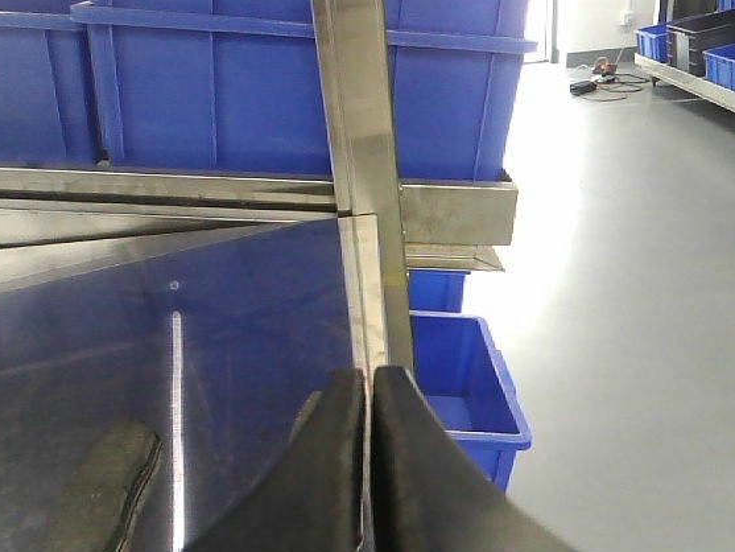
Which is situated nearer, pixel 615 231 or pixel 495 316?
pixel 495 316

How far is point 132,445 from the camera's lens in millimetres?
353

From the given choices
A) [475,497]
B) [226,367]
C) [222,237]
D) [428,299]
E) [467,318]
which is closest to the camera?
[475,497]

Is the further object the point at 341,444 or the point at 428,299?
the point at 428,299

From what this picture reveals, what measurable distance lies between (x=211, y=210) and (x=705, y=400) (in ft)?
4.75

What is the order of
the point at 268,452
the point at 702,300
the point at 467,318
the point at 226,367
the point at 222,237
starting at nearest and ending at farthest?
the point at 268,452 → the point at 226,367 → the point at 222,237 → the point at 467,318 → the point at 702,300

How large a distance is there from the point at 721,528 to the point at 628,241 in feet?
4.35

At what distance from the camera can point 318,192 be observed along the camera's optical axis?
2.276 feet

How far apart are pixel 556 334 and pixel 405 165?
1.37 meters

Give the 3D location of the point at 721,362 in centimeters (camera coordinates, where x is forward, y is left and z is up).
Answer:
(177.3, -94.6, -23.1)

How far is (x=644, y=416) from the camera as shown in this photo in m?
1.62

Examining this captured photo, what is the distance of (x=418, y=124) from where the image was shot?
2.345ft

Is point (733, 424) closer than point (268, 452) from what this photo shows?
No

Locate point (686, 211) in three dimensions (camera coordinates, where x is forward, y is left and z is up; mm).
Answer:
(2620, -1275, 257)

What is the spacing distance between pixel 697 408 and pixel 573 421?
304mm

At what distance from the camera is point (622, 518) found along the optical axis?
137.3 cm

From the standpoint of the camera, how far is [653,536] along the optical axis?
1.33 m

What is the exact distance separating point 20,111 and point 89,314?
0.36 m

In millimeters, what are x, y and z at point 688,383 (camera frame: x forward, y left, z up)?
(1713, -828, -278)

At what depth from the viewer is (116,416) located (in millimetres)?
399

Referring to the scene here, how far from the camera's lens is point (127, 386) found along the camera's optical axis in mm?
425

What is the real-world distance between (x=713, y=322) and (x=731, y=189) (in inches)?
43.08

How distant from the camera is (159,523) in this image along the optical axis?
32.3cm
